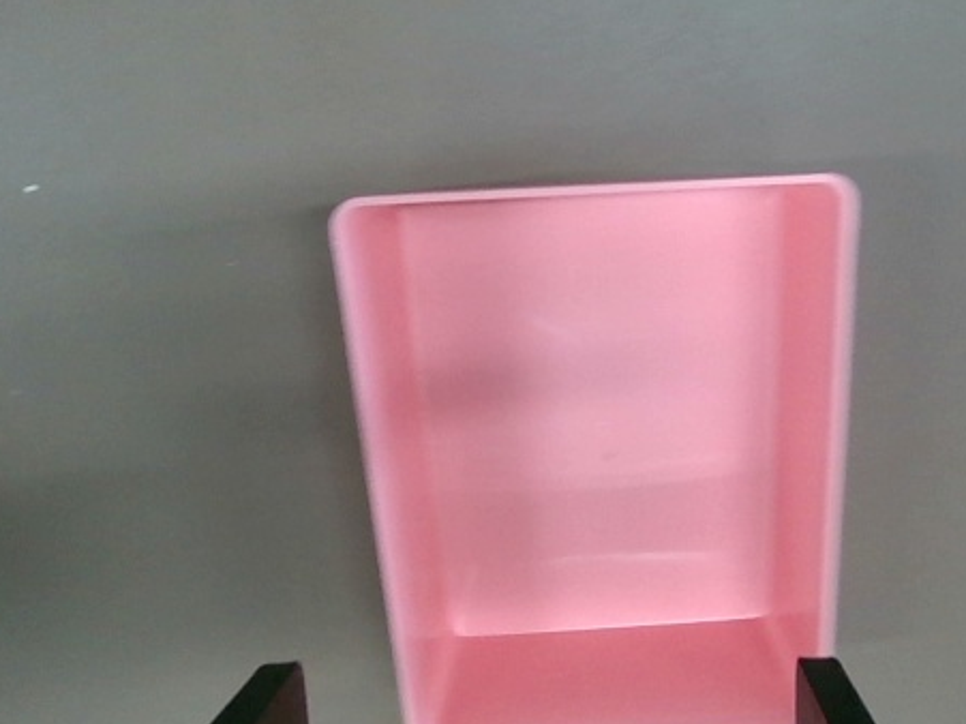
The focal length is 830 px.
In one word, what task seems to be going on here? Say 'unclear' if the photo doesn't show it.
Unclear
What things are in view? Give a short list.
Empty open bin, grey surface, two dark gripper tips
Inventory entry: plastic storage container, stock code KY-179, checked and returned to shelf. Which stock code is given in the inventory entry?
The stock code is KY-179.
How far ahead, along the approach direction, is the pink bin near (598,219) from the gripper fingers in centimetres?
32.8 cm
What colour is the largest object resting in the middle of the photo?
Pink
